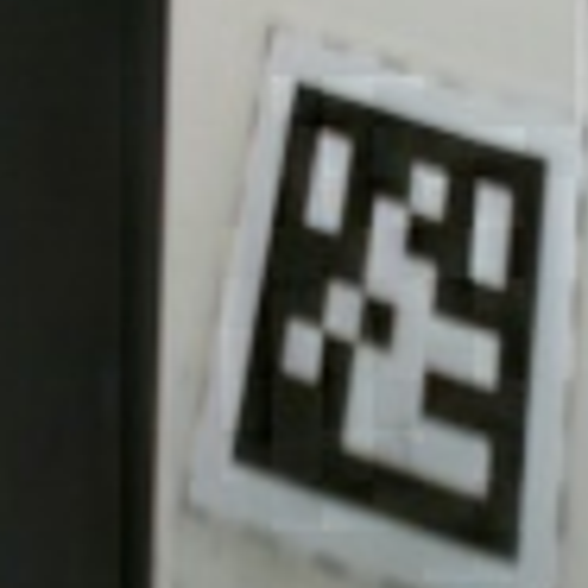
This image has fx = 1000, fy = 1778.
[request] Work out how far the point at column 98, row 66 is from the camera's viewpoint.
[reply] 17.8 cm.
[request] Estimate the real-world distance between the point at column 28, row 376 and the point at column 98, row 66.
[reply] 3.3 cm.
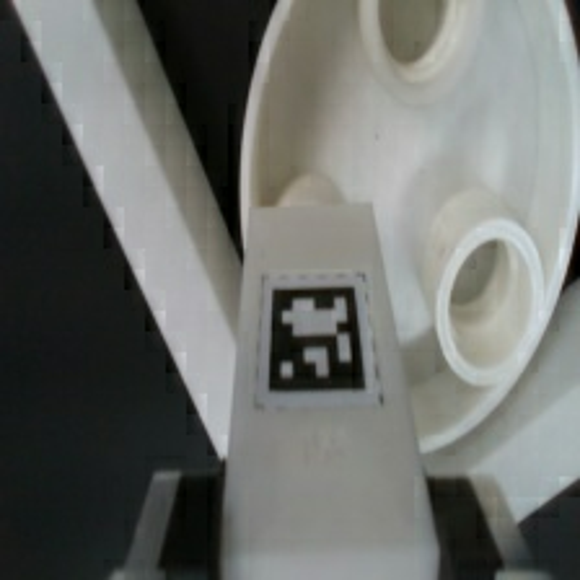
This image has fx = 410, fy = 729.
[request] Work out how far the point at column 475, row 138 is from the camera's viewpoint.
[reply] 14.2 cm.
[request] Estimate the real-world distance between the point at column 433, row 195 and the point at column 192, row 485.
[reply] 10.4 cm.
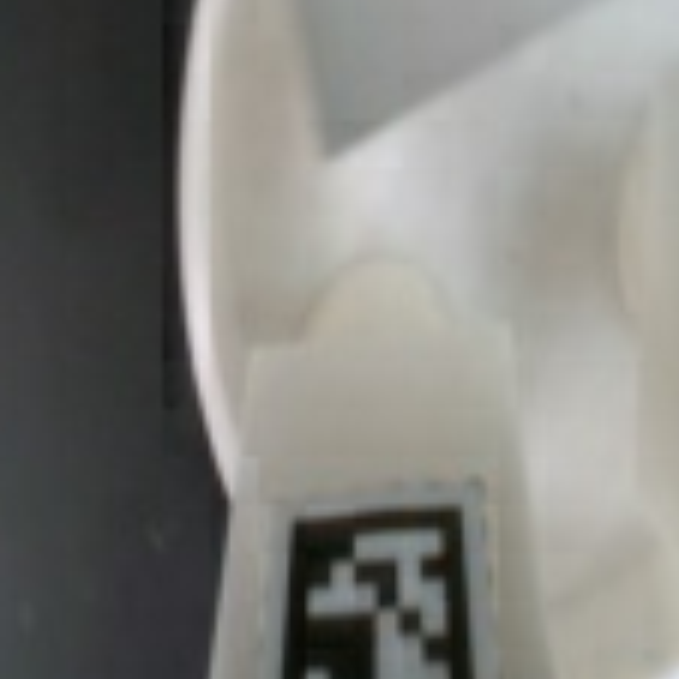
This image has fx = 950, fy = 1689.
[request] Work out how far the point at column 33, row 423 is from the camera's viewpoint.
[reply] 17.3 cm.
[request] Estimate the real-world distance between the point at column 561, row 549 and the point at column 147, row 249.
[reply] 7.9 cm.
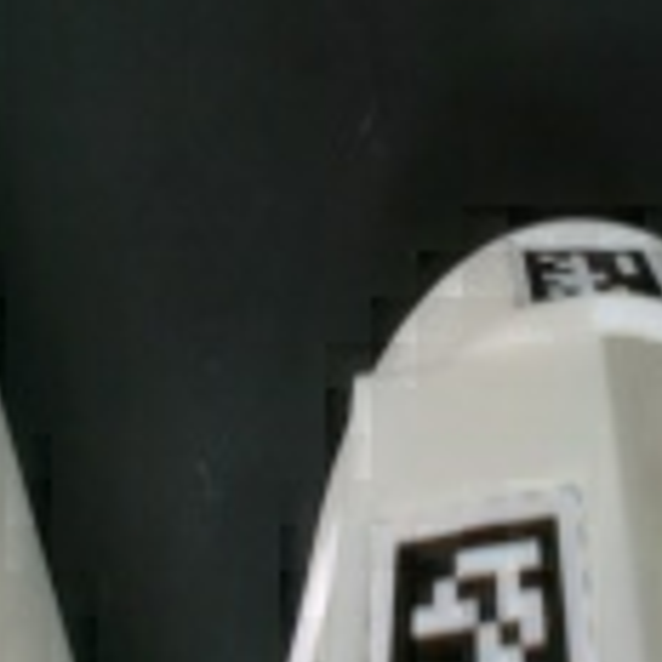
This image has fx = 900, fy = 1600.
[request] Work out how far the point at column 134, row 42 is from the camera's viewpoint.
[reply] 16.2 cm.
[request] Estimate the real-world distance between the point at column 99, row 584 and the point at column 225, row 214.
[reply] 4.9 cm.
